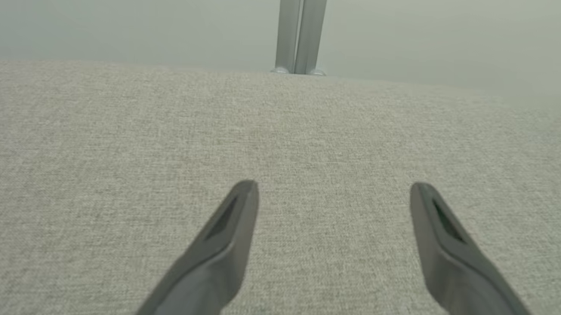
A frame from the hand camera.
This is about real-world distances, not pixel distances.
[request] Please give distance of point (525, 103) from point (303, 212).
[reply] ~11.6 inches.
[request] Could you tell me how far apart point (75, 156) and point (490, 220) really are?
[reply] ~8.6 inches.
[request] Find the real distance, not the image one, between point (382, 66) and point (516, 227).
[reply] ~21.5 inches.
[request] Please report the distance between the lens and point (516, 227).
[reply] ~7.1 inches.
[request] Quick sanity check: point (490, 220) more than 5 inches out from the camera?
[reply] Yes.
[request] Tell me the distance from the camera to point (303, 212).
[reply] ~7.0 inches.
